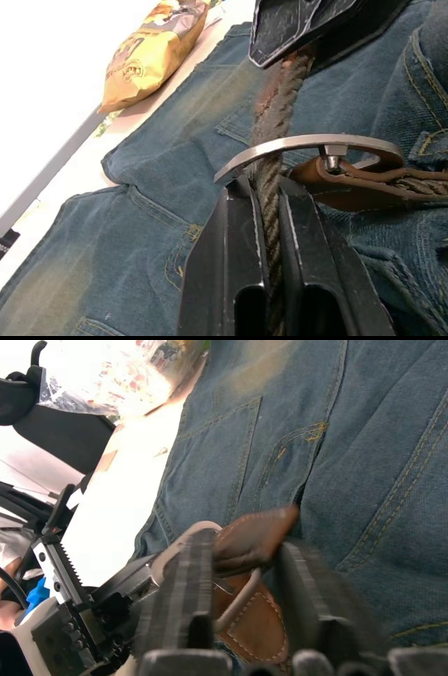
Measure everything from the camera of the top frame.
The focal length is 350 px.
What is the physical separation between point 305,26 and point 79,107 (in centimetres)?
70.5

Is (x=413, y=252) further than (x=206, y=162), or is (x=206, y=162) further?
(x=206, y=162)

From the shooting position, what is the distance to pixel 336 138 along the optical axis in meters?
0.079

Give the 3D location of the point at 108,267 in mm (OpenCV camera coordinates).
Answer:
(-88, 76, 266)

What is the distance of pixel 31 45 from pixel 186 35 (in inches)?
13.24

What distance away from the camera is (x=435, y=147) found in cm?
11.9

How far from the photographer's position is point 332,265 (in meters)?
0.062

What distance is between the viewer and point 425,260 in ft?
0.294

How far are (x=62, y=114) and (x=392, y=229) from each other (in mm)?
705

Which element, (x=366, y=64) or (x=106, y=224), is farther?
(x=106, y=224)

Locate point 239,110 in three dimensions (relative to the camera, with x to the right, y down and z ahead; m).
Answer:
(0.013, -0.050, 0.299)

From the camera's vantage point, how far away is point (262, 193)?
8.1 cm

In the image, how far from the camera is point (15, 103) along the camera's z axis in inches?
25.36

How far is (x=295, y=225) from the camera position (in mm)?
69

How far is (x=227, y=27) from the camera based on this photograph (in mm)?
544

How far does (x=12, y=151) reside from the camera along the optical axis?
2.081 feet

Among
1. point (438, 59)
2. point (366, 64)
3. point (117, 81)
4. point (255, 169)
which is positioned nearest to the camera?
point (255, 169)

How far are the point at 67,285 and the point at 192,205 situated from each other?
0.142m

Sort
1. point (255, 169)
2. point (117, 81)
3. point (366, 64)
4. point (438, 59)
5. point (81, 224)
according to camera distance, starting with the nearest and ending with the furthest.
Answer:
point (255, 169)
point (438, 59)
point (366, 64)
point (81, 224)
point (117, 81)

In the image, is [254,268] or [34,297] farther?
[34,297]

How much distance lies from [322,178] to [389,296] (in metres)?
0.040

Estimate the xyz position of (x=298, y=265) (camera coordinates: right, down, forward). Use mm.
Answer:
(13, 18, 62)

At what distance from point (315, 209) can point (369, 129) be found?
119 mm
